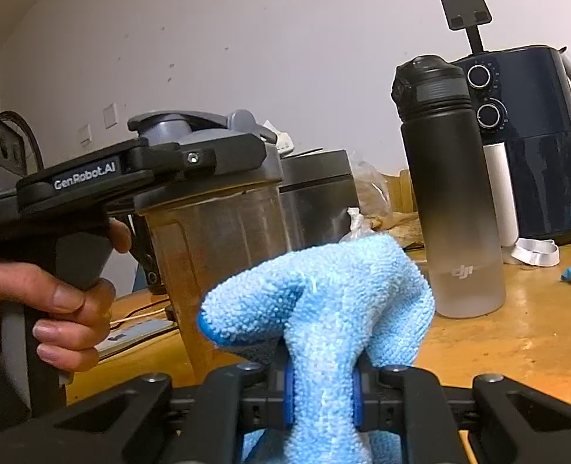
Find the depth of the spot at pixel <506, 70>. (in inches) No need to be exact. Don't use digits.
Twenty-one inches

Find the depth of the spot at pixel <385, 24>. (in inches) No need to be exact. Don't use digits.
Forty-one inches

Find the depth of the spot at pixel <103, 212>. (in inches) No need to be exact. Don't use digits.
Nine inches

Find the depth of the spot at pixel <455, 277>. (in inches) No need to be exact. Don't use digits.
Fifteen inches

Find the depth of the spot at pixel <48, 209>. (in inches) No need to be exact. Don't use digits.
Seven inches

Find the depth of the spot at pixel <523, 440>. (in inches) No need to be exact. Don't use digits.
Two inches

The spot at pixel <567, 371> is how far from the camera in inches? No need to be exact. Don't use digits.
Nine inches

Please estimate how far the spot at pixel <523, 440> lies from the spot at pixel <48, 209>. (in inches) No need to be exact. Don't use digits.
Eight inches

